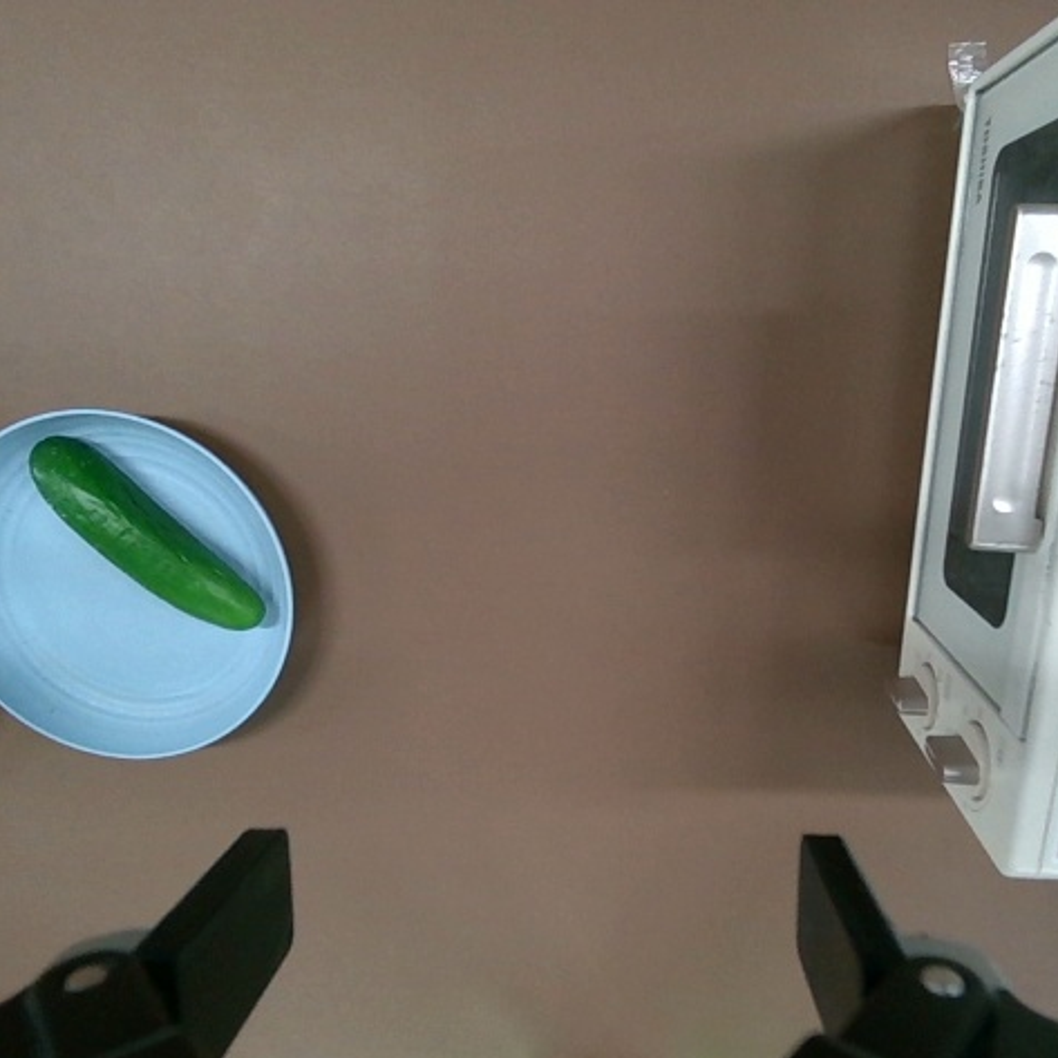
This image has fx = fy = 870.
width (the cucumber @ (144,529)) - 4.3 centimeters.
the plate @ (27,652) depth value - 55.7 centimeters.
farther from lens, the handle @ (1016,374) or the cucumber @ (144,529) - The cucumber.
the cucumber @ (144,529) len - 16.0 centimeters.
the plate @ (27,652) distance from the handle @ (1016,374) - 60.1 centimeters.
